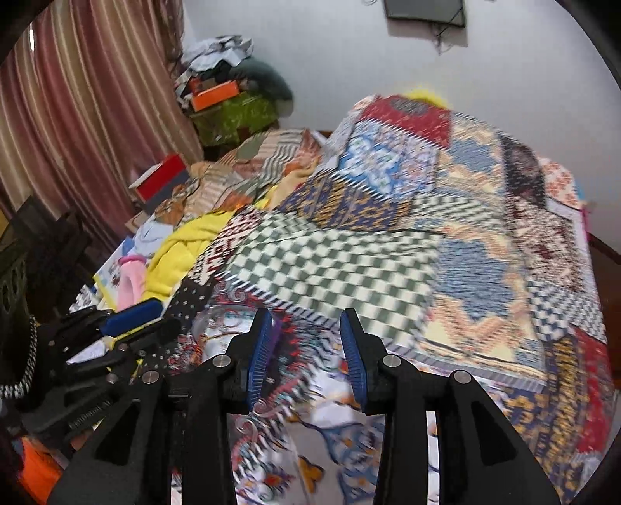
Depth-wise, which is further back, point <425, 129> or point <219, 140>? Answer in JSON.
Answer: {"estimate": "point <219, 140>"}
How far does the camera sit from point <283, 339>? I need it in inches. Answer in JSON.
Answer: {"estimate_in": 9.9}
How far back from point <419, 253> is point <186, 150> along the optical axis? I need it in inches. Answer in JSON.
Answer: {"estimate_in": 47.7}
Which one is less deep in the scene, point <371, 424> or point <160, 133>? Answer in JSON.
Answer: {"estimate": "point <371, 424>"}
